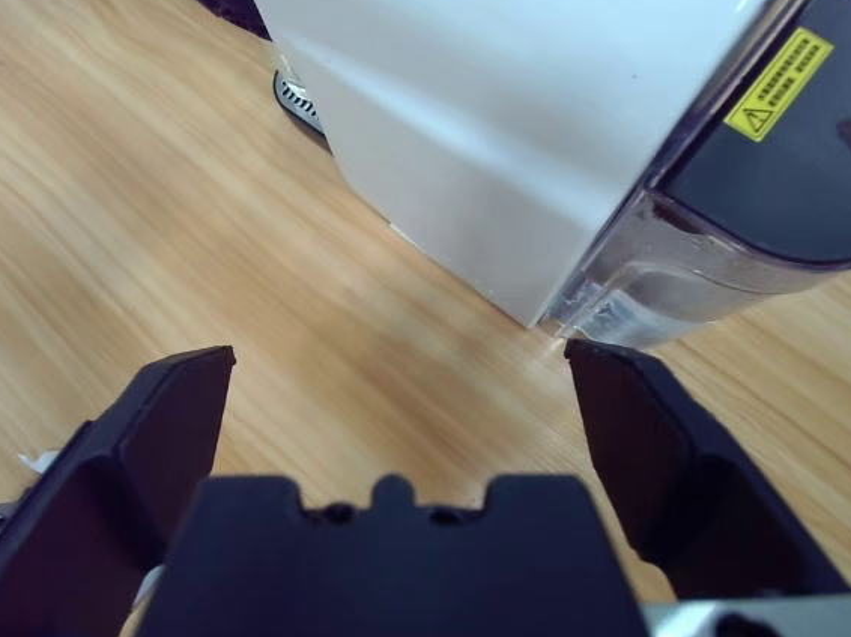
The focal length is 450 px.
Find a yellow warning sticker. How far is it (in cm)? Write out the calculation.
Position in the image: (773, 83)
Edge pixels: (763, 71), (796, 97)
Apparent size = √((796 − 763)² + (97 − 71)²) = 42 px
Physical size ≈ 1.3 cm
Distance = focal length × physical size ÷ apparent size = 450 × 1.3 ÷ 42 = 13.9 cm
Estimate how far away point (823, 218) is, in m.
0.13
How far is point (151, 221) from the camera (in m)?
0.35
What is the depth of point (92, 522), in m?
0.07
